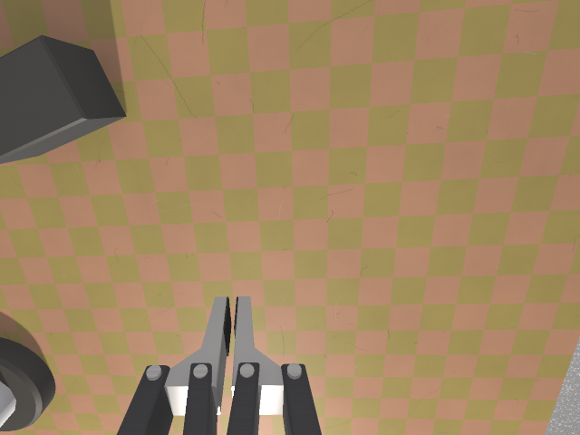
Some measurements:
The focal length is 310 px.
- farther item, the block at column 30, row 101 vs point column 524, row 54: Point column 524, row 54
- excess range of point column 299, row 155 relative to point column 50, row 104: 58 millimetres
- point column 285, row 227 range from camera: 212 millimetres
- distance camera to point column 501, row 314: 242 millimetres
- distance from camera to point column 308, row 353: 250 millimetres
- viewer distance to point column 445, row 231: 218 millimetres
